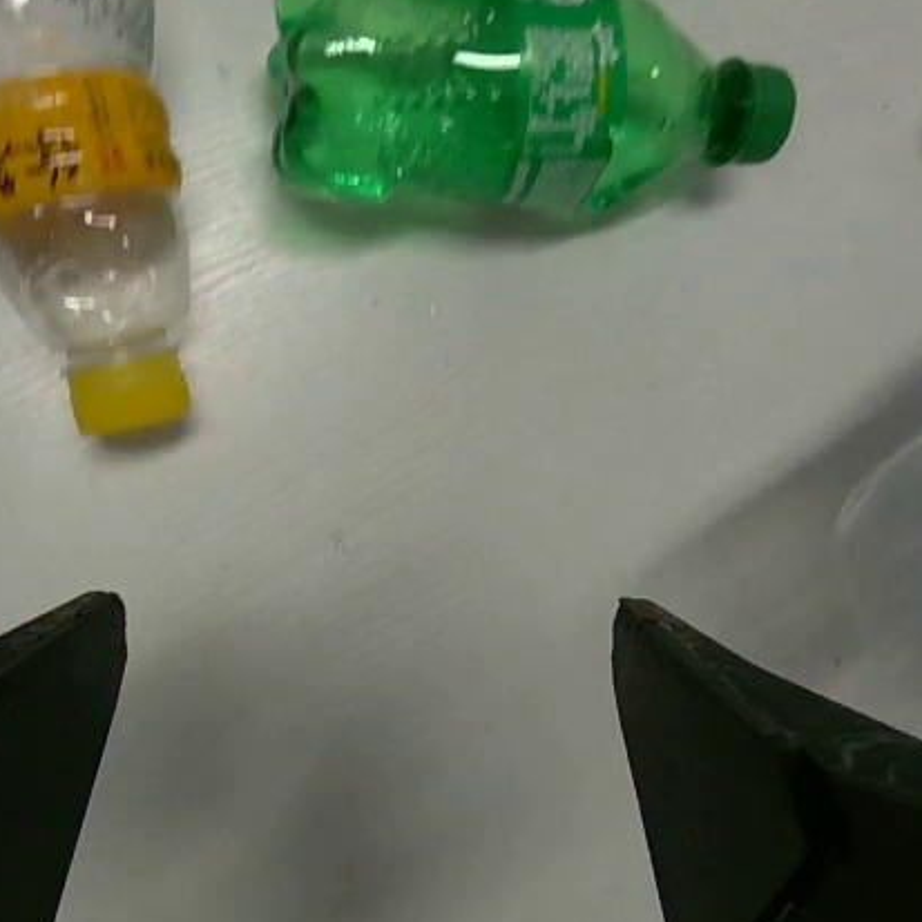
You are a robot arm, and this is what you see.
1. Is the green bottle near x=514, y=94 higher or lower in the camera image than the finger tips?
Higher
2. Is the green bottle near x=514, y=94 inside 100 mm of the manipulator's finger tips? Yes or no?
No
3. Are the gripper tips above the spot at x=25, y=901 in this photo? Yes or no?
Yes
